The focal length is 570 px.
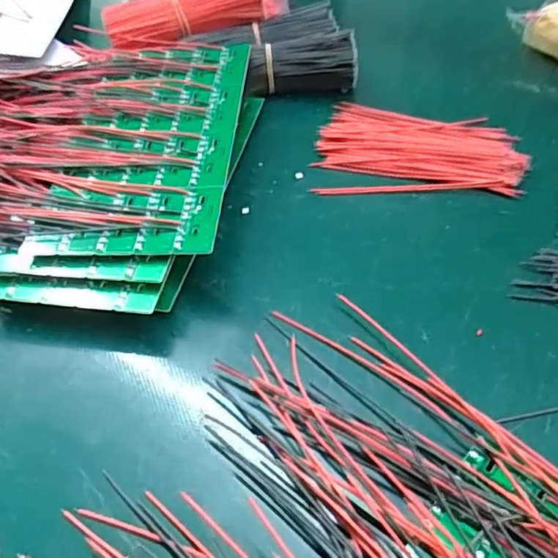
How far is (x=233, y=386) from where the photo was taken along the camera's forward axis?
10.34 inches

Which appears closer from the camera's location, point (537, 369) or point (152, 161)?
point (537, 369)

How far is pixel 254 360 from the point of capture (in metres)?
0.273

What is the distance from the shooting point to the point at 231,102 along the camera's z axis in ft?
1.181

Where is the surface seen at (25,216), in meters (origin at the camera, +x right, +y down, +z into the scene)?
(-0.135, -0.034, 0.306)

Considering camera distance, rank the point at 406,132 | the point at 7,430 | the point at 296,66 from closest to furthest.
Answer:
the point at 7,430
the point at 406,132
the point at 296,66

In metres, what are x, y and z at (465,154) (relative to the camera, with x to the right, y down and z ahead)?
(0.113, -0.076, 0.348)

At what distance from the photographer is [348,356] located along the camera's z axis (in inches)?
10.75

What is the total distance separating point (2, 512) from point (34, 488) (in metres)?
0.014

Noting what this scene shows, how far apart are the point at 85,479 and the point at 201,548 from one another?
0.060m

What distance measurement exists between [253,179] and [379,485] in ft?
0.667

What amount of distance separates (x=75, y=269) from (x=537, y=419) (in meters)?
0.228

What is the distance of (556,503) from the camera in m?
0.215

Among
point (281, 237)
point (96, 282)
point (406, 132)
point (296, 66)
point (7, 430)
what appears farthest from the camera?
point (296, 66)

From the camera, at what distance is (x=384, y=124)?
1.213 ft

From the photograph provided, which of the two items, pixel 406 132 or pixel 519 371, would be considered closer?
pixel 519 371

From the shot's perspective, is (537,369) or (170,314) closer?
(537,369)

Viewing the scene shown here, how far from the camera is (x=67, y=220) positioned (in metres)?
0.302

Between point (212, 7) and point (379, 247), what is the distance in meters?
0.233

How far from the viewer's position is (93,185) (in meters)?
0.321

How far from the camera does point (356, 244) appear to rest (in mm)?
319

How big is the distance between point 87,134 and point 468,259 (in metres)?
0.236

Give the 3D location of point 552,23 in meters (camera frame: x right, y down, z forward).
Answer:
(0.198, -0.185, 0.413)
